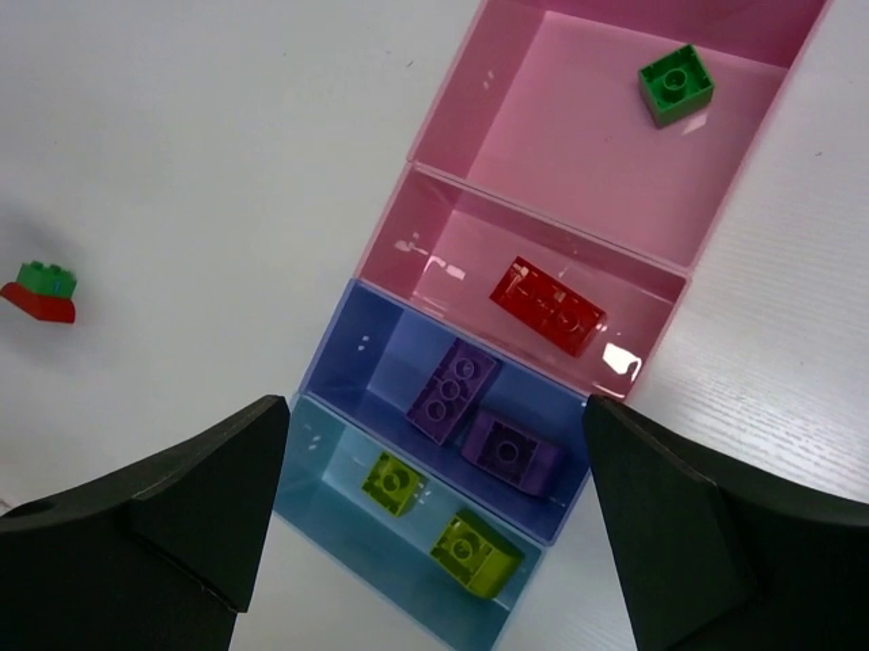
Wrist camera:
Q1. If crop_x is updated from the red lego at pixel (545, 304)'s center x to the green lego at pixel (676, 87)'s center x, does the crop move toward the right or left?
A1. right

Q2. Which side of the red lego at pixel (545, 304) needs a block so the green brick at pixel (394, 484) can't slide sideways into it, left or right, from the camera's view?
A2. left

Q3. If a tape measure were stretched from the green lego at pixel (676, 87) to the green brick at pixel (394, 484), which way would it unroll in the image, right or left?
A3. left

